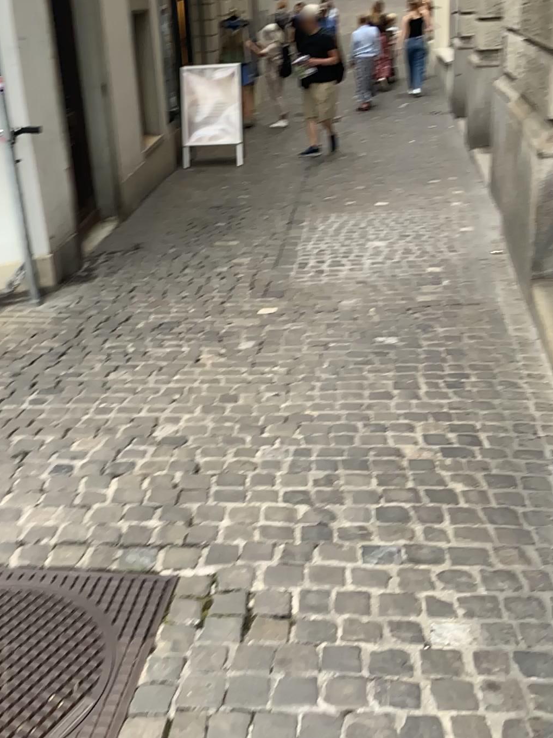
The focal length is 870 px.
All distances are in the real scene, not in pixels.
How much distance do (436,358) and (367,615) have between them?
1883mm

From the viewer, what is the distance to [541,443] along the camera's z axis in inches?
117

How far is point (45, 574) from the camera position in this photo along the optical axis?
2.32m

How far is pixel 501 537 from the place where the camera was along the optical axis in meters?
2.42

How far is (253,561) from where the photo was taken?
2.34 metres

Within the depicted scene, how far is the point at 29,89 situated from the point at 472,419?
10.1 ft

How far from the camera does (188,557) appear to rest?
2365 millimetres

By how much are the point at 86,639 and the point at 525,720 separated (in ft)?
3.23

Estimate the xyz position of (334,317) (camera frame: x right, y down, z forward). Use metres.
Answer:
(0.29, -0.26, 4.42)

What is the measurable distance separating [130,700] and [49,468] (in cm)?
120

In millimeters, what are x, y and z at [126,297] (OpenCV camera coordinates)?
(-841, -402, 4835)

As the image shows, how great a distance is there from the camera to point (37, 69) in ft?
15.7

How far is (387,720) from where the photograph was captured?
69.8 inches

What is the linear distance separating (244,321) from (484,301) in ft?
4.16

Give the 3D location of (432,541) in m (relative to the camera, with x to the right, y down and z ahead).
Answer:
(0.42, 0.47, 2.41)

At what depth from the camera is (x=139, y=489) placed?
9.05 ft

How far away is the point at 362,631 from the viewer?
205 centimetres
